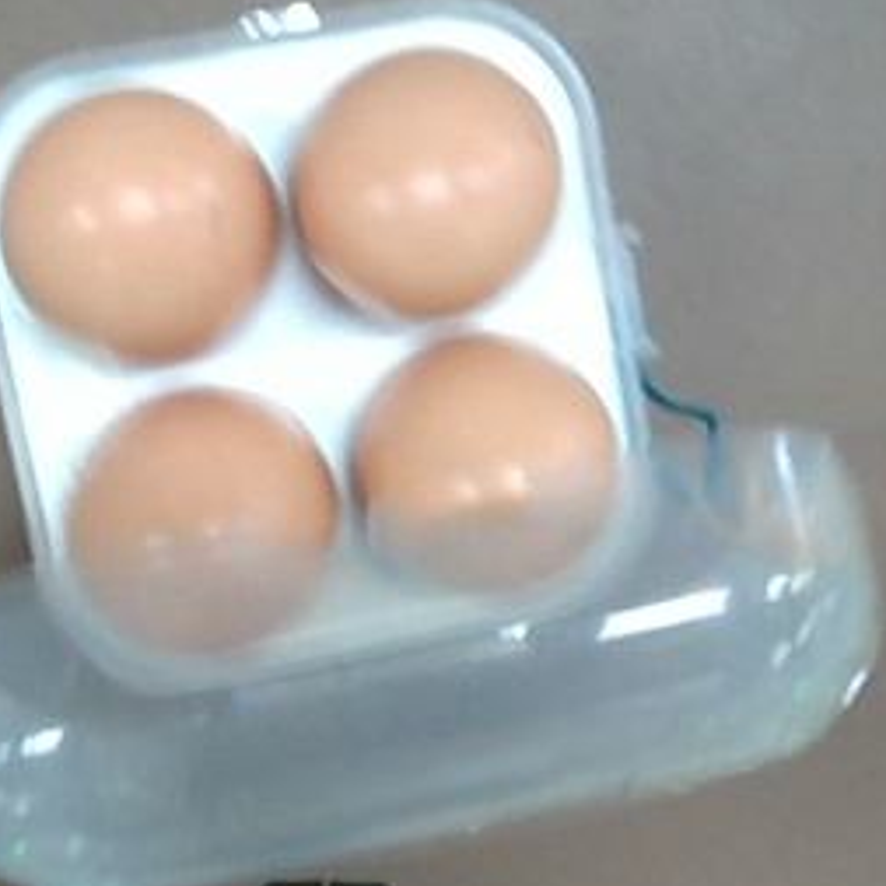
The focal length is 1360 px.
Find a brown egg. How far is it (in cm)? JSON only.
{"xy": [425, 180], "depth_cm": 19.5}
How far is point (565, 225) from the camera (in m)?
0.214
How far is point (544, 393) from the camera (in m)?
0.206
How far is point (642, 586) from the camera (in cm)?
21.2
